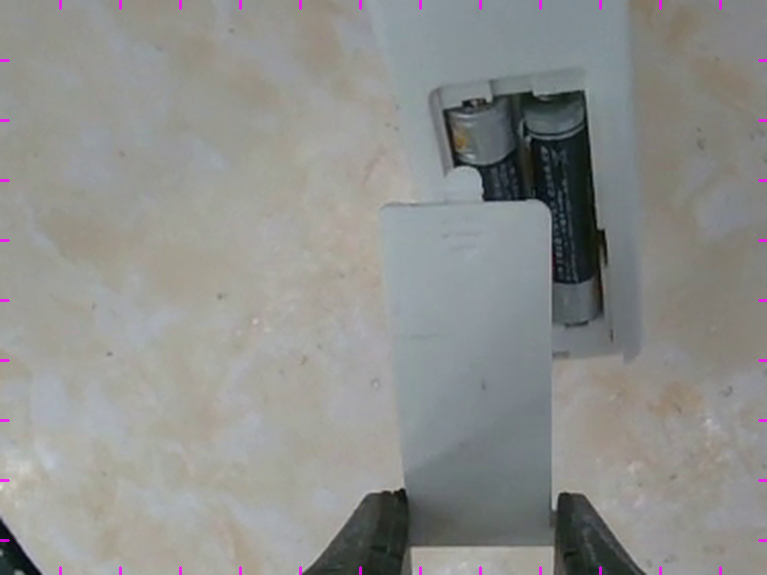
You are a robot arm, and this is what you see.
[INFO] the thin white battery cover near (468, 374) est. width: 23 mm
